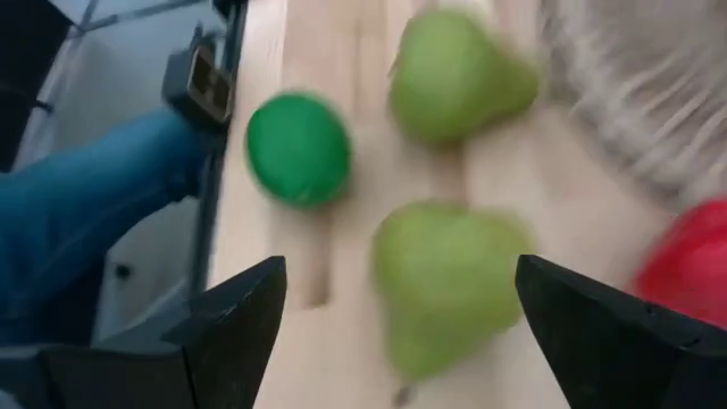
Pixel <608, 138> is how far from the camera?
220 millimeters.
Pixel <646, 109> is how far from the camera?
219 millimeters.
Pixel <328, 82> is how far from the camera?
297 millimeters.
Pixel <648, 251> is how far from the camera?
195 millimeters.
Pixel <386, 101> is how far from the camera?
275 millimeters.
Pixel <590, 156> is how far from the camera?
222 millimeters.
